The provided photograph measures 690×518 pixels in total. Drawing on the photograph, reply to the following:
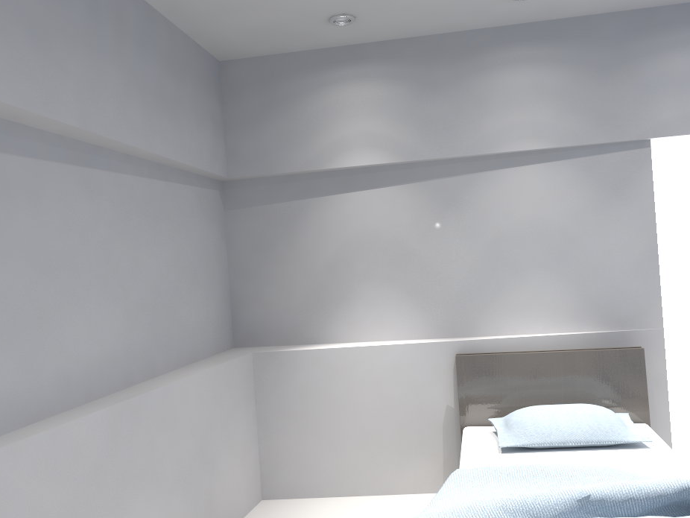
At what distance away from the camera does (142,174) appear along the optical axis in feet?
10.9

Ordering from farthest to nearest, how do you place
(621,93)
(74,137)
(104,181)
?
1. (621,93)
2. (104,181)
3. (74,137)

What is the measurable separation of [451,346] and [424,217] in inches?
31.9

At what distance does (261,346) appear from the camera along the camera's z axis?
431cm

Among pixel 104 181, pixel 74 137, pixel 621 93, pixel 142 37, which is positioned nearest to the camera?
pixel 74 137

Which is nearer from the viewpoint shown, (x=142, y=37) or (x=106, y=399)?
(x=106, y=399)

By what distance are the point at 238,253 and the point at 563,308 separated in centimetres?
207

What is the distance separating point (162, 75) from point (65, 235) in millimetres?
1106

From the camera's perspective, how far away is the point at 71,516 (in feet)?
7.75

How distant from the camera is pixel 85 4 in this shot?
2.69m

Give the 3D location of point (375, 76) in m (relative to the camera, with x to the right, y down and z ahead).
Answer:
(0.19, -1.12, 4.07)

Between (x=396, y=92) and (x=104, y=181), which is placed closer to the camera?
(x=104, y=181)

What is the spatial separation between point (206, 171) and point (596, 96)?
2.32m

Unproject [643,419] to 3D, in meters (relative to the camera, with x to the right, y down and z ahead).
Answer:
(1.64, 0.88, 3.62)

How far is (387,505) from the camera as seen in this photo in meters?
3.79

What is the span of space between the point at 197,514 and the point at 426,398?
1.46 meters

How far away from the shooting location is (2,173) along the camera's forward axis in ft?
7.66

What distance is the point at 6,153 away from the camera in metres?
2.36

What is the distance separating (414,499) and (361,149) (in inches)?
83.3

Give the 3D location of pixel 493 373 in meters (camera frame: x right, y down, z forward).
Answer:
(0.86, 0.66, 3.79)

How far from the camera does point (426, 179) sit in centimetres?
409

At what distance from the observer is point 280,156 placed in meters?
4.17

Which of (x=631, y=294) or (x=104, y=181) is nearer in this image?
(x=104, y=181)
